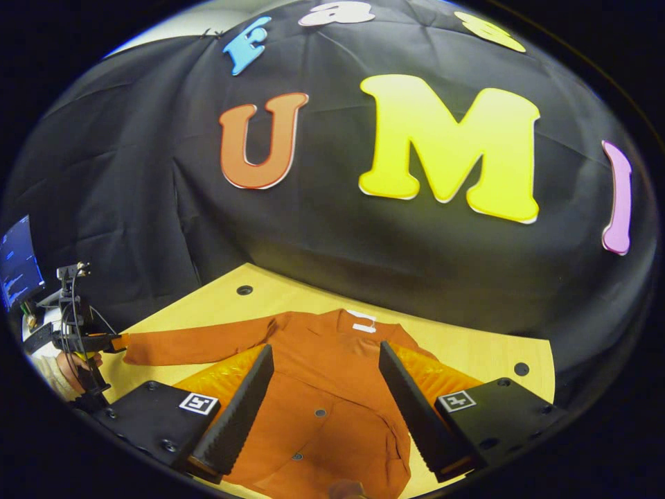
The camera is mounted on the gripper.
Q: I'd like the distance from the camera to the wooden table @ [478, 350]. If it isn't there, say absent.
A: Around 43.3 cm.
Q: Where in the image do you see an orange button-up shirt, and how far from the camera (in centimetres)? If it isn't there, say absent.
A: [325, 374], 38.2 cm
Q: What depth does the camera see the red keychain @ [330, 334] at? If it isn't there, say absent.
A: absent
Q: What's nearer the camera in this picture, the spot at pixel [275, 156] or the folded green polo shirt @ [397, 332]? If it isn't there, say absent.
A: absent
